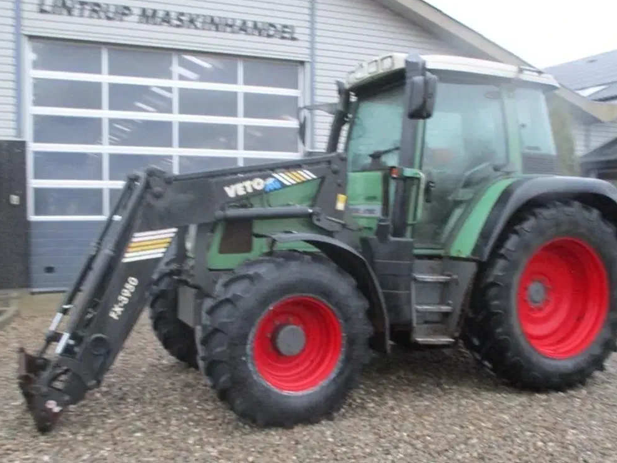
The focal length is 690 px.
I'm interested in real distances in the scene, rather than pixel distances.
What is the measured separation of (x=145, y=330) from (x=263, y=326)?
3.07 m

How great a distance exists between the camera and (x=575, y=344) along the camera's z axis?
519cm

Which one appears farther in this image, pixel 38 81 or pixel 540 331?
pixel 38 81

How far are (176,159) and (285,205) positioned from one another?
611cm

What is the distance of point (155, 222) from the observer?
13.4ft

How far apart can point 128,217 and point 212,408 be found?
4.38 feet

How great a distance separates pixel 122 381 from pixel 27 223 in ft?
17.5

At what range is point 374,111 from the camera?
533 cm

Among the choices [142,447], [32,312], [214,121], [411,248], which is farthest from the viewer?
[214,121]

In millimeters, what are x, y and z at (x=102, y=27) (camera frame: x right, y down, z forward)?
(-2906, -2883, 9703)

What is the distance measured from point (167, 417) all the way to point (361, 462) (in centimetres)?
129

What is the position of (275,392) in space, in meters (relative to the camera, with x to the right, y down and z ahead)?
(-0.19, 0.94, 3.99)

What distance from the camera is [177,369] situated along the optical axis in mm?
5323

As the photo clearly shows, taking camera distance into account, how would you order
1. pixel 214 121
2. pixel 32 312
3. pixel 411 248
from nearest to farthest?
pixel 411 248 → pixel 32 312 → pixel 214 121

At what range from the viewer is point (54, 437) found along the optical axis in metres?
3.82

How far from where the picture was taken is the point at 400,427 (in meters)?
4.12

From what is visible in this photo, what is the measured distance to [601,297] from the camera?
17.3 ft

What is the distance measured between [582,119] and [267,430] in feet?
36.6

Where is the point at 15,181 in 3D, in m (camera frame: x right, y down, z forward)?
(-3.98, -0.68, 9.31)

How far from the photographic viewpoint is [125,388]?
15.7ft

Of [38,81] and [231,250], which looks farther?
[38,81]

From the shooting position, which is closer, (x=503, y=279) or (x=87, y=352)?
(x=87, y=352)

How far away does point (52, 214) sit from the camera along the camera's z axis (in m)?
9.71
